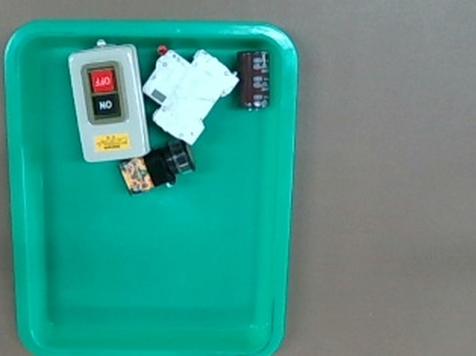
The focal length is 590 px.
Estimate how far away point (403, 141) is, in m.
0.568
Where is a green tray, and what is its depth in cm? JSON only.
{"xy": [165, 274], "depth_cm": 59.7}
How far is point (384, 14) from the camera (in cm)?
54.1
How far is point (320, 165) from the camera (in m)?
0.573
